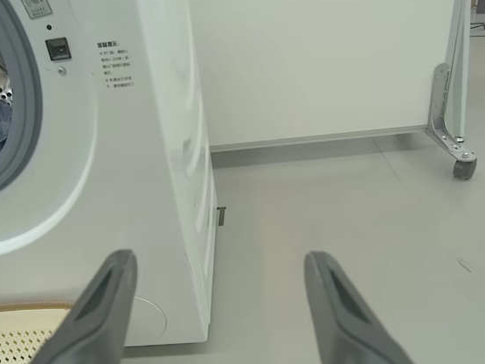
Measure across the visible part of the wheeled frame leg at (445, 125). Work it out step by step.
Real span ≈ 24.8 cm
Edge pixels: (432, 81), (461, 179)
Apparent span = √((461 - 432)² + (179 - 81)²) = 102 px
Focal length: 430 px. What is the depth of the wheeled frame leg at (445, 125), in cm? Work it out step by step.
Distance = focal length × real span / apparent span = 430 × 24.8 / 102 = 104.5 cm
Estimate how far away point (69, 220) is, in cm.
51.5
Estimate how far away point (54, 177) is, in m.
0.502
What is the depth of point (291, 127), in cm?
106.1
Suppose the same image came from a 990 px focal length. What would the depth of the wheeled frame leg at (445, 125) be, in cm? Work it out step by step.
Distance = focal length × real span / apparent span = 990 × 24.8 / 102 = 240.7 cm
